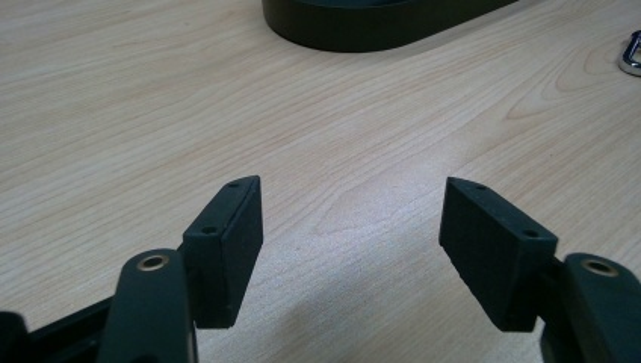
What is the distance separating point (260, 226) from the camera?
0.325 feet

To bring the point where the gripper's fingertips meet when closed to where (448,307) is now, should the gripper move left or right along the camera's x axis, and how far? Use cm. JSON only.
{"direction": "right", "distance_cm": 3.8}

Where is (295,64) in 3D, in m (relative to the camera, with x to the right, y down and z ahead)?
(-0.017, -0.081, 0.225)

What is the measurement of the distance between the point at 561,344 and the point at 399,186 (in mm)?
100

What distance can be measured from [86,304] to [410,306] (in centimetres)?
12.5

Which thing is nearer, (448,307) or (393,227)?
(448,307)

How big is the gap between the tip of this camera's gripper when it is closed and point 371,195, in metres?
0.043

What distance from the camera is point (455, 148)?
17.0 centimetres

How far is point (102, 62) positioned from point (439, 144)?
240 mm

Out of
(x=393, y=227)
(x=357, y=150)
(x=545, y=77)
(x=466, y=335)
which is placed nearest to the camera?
(x=466, y=335)

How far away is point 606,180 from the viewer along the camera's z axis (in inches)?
6.05

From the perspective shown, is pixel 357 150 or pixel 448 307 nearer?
pixel 448 307

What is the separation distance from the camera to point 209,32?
258 millimetres

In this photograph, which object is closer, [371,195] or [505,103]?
[371,195]

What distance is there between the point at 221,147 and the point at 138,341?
0.457 ft

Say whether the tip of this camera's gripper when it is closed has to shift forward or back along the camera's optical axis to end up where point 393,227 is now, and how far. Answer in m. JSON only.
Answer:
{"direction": "forward", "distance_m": 0.030}

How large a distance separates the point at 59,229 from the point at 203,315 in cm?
12.1

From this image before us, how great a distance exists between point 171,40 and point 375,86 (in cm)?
16.6

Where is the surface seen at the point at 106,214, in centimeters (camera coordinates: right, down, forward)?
(-10.1, 1.5, 15.3)

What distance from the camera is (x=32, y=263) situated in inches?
5.47

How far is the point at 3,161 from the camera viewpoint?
0.178 m

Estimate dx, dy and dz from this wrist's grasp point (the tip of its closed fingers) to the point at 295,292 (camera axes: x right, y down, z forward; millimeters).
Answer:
(-19, 36, 14)

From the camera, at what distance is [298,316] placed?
0.399ft

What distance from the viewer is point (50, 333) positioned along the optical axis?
2.24 inches

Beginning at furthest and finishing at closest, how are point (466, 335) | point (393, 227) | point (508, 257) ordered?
point (393, 227), point (466, 335), point (508, 257)

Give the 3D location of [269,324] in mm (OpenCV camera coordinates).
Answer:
(-19, 52, 120)

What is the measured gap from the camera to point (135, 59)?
237 mm
